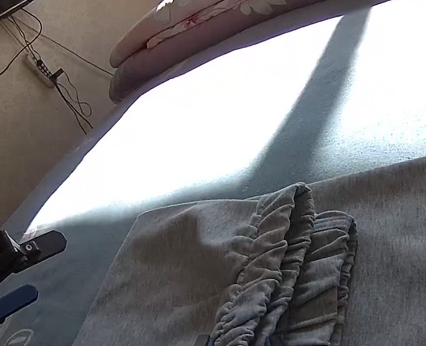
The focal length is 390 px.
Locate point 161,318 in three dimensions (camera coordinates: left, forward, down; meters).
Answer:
(0.036, 0.249, 0.097)

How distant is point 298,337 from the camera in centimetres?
15.8

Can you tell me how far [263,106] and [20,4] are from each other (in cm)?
164.8

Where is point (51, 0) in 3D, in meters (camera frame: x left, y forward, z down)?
(0.846, 1.787, -0.948)

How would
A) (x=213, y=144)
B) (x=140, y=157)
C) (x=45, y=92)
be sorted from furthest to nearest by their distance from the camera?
1. (x=45, y=92)
2. (x=140, y=157)
3. (x=213, y=144)

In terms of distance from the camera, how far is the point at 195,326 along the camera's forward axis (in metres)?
0.217

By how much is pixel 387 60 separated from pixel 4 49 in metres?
1.736

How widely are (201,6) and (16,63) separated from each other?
104.2cm

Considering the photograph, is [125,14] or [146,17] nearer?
[146,17]

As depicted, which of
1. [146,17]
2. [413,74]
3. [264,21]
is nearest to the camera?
[413,74]

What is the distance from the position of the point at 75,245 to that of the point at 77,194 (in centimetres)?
19.9

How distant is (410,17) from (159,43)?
873mm

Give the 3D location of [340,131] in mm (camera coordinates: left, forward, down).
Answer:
(-108, 322, -38)

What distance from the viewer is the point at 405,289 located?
0.168 metres

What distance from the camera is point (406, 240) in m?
0.189

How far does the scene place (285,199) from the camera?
220 millimetres

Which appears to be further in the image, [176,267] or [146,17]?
[146,17]

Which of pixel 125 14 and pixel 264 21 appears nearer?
pixel 264 21

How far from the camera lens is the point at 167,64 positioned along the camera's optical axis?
1198mm

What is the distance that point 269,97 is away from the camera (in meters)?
0.482

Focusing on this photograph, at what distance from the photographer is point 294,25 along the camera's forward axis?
74.8 centimetres

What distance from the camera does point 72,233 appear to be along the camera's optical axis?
0.534 metres

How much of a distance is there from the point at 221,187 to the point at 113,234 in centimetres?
15.3
